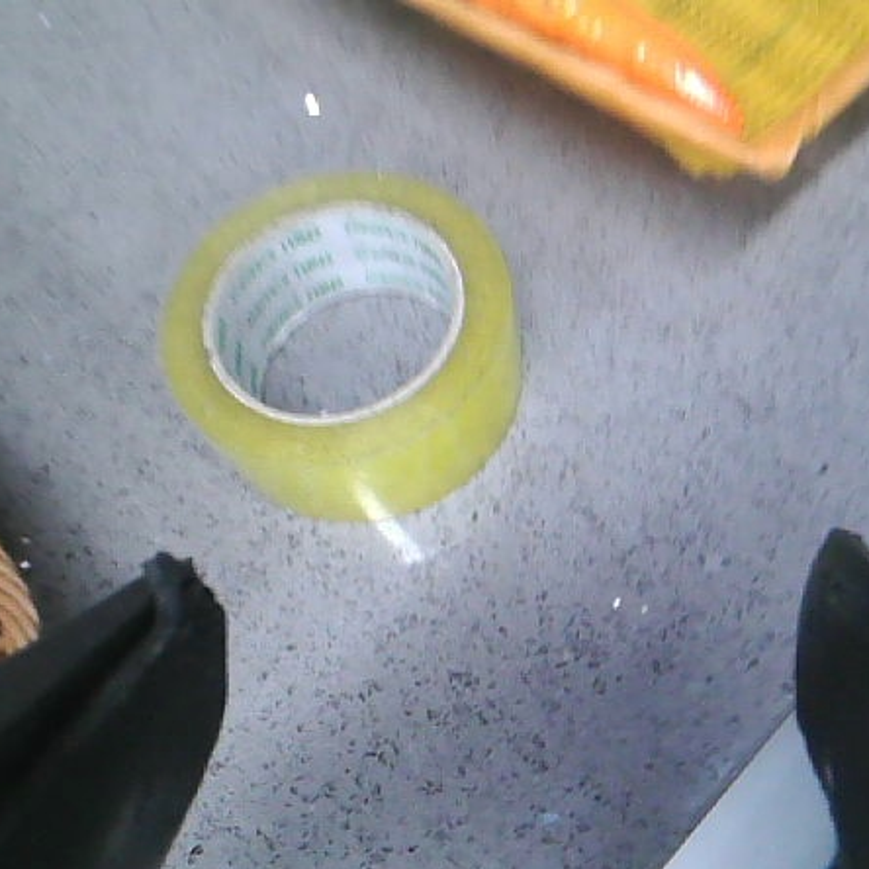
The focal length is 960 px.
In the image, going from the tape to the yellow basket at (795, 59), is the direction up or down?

up

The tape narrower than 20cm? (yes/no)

yes

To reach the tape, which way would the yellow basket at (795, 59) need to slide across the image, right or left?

left

